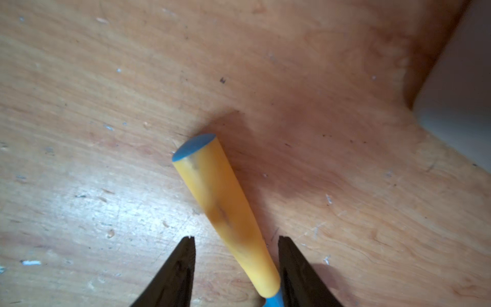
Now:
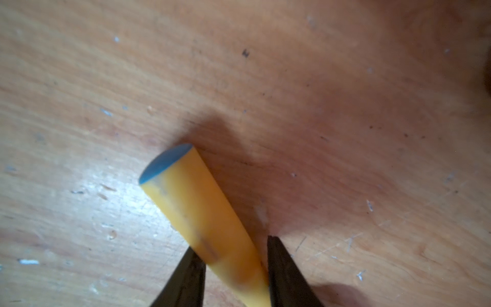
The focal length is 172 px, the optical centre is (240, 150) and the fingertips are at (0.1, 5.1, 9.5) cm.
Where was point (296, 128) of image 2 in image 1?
[265, 137]
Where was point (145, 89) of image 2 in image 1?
[142, 109]
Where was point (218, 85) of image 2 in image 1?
[201, 105]
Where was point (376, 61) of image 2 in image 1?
[322, 85]
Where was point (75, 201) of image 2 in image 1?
[78, 204]
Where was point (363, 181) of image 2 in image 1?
[321, 179]
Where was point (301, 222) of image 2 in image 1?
[274, 215]
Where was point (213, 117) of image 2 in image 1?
[198, 129]
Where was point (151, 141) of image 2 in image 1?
[146, 150]
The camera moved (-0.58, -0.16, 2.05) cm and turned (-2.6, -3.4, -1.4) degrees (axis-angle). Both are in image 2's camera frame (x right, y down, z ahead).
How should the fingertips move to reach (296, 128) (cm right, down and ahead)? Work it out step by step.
Same point in image 1: (265, 137)
Lens distortion: small
Corrected for the turn = (265, 137) rotated by (2.6, 3.4, 1.4) degrees = (276, 130)
Parallax in x = 276 - 296 = -20 px
Pixels from centre = 276 - 240 = 36 px
Depth = (focal length * move right - pixels from centre * move ahead) / parallax = (172 * (-0.58) - 36 * 2.05) / (-20) = (-99.76 - 73.8) / (-20) = -173.56 / (-20) = 8.7 cm
Right of the camera = (x - centre x) * depth / focal length = (296 - 240) * 8.7 / 172 = 2.8 cm
Down from the camera = (y - centre y) * depth / focal length = (128 - 150) * 8.7 / 172 = -1.1 cm
From the fingertips = (right, down, depth) - fingertips = (2.8, -1.1, 8.7) - (0.1, 5.1, 9.5) = (2.7, -6.2, -0.8) cm
Would closing now pinch that exact spot? no
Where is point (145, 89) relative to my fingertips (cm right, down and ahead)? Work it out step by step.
Same point in image 1: (142, 109)
Lens distortion: small, but non-square pixels can throw off triangulation
Estimated depth ≈ 7.8 cm
Right of the camera ≈ -4.4 cm
Down from the camera ≈ -2.6 cm
From the fingertips = (right, down, depth) - fingertips = (-4.4, -2.6, 7.8) - (0.1, 5.1, 9.5) = (-4.5, -7.7, -1.7) cm
Would closing now pinch that exact spot? no
